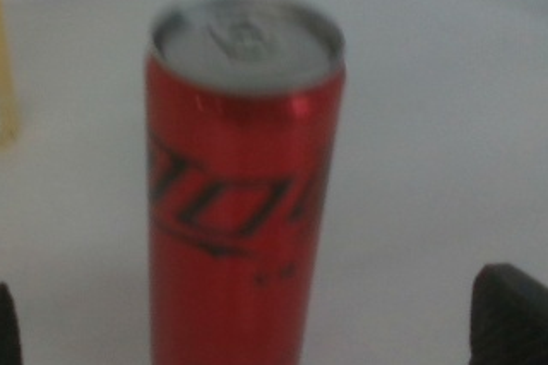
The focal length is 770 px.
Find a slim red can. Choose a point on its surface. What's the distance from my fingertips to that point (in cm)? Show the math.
Where the fingertips would meet: pixel (252, 333), depth ≈ 11.9 cm
Slim red can: pixel (247, 52), depth ≈ 21.2 cm
Ahead = object depth - fingertip depth = 21.2 - 11.9 = 9.3 cm
Right of the fingertips ≈ 0.2 cm
Down from the fingertips ≈ -5.3 cm
Distance = sqrt(ahead^2 + right^2 + down^2) = sqrt(9.3^2 + 0.2^2 + (-5.3)^2) = 10.7 cm
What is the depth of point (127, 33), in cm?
53.3
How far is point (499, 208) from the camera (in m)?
0.39
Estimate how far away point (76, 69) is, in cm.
48.8
